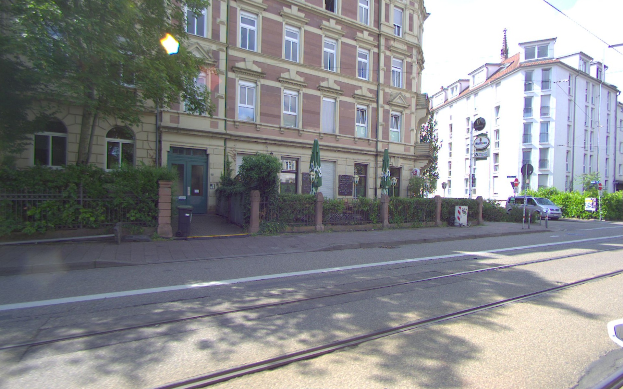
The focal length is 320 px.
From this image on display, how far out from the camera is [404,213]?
15197 millimetres

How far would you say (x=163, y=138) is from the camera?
49.1 feet

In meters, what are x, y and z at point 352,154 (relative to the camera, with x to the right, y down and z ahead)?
(2.51, -2.66, 20.68)

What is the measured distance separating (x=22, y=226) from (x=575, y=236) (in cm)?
1884

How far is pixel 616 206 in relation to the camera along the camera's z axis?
26.9m

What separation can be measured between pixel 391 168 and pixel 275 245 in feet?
52.5

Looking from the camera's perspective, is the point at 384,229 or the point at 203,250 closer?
the point at 203,250

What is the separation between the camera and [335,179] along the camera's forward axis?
20.1m

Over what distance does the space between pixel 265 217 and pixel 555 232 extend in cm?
1316

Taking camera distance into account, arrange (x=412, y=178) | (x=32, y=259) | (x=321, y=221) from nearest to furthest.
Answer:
(x=32, y=259)
(x=321, y=221)
(x=412, y=178)

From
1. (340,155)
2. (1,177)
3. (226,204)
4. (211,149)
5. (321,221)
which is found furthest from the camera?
(340,155)

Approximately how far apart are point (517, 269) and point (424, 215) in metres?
9.74

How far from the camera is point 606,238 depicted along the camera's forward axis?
1237 centimetres

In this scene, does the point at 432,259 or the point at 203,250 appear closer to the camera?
the point at 432,259

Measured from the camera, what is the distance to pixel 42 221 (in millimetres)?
8381

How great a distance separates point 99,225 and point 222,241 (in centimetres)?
340

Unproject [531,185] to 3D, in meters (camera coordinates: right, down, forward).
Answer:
(23.40, -1.17, 34.38)

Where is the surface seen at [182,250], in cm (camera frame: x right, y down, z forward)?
(-342, 134, 830)

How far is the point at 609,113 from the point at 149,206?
54.9m

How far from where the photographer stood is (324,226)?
1271 centimetres

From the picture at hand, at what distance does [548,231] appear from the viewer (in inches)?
580

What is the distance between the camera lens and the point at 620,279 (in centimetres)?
600

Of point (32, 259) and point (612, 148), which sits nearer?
point (32, 259)
